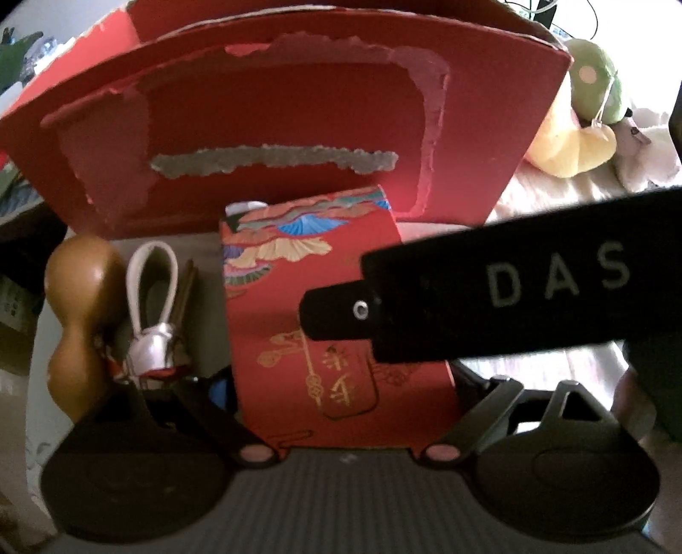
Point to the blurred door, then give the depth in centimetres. not in the image
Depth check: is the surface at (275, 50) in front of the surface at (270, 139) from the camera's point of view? yes
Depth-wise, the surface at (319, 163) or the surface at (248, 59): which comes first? surface at (248, 59)
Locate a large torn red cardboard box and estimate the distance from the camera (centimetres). (277, 128), 13.7 cm
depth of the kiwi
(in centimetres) not in the image
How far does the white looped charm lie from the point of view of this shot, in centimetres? 17.2
